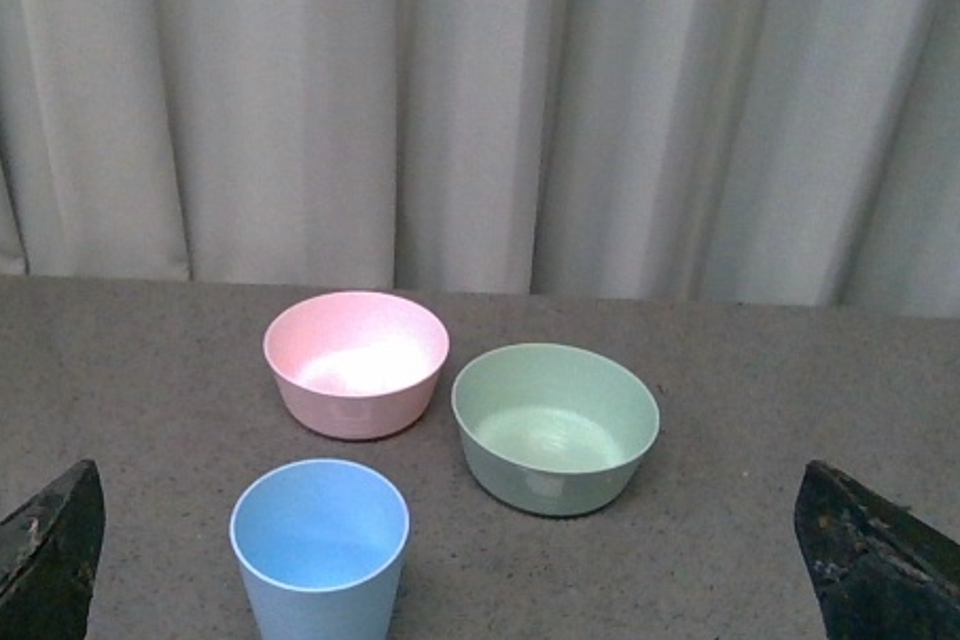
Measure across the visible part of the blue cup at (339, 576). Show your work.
Real size ≈ 7.1 cm
Opposite edges: (238, 556), (396, 588)
Size in the image = √((396 - 238)² + (588 - 556)²) = 161 px
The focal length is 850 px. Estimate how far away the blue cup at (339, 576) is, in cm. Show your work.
Depth = focal length · real size / size in the image = 850 · 7.1 / 161 = 37.5 cm
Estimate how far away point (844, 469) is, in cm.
51.2
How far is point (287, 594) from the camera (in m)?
0.340
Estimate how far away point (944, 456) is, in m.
0.522
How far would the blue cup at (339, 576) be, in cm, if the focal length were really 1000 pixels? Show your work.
Depth = focal length · real size / size in the image = 1000 · 7.1 / 161 = 44.1 cm
